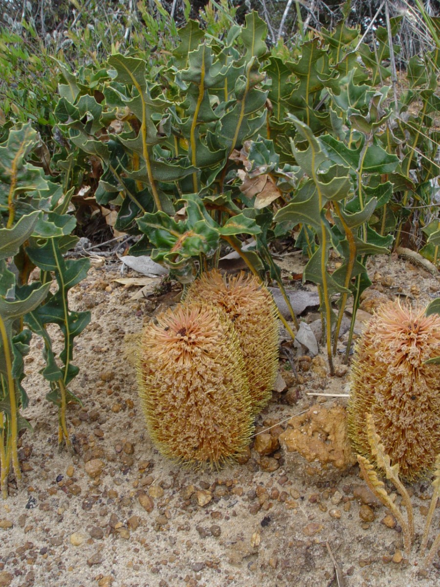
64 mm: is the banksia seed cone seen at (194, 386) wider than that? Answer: yes
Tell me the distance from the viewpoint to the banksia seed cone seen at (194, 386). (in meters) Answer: roughly 0.594 m
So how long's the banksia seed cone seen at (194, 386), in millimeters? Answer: roughly 120 mm
